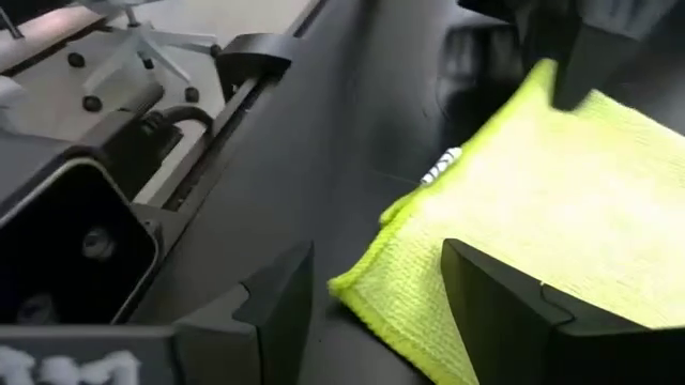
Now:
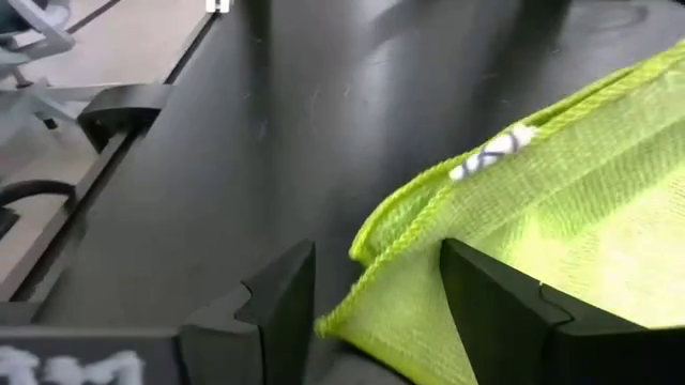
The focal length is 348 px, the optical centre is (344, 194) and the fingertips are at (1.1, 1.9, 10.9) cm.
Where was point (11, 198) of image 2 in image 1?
[177, 118]
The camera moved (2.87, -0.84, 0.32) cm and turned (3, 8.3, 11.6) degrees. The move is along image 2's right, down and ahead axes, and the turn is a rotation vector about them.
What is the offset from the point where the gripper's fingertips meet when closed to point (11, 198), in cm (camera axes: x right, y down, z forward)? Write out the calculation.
Match in image 1: (177, 118)
Lens distortion: small
Corrected for the turn = (177, 118) rotated by (-3, -8.3, -11.6) degrees = (100, 174)
Disparity in x = 100 - 11 = 89 px
Pixels from centre = 100 - 344 = -244 px
Depth = (focal length · move right - pixels from centre · move ahead) / disparity = (348 · 2.87 - (-244) · 0.32) / 89 = (998.76 - (-78.08)) / 89 = 1076.84 / 89 = 12.1 cm
Right of the camera = (x - centre x) · depth / focal length = (11 - 344) · 12.1 / 348 = -11.6 cm
Down from the camera = (y - centre y) · depth / focal length = (198 - 194) · 12.1 / 348 = 0.1 cm
Offset = (right, down, depth) - fingertips = (-11.6, 0.1, 12.1) - (1.1, 1.9, 10.9) = (-12.7, -1.8, 1.2) cm
Between the fingers? no
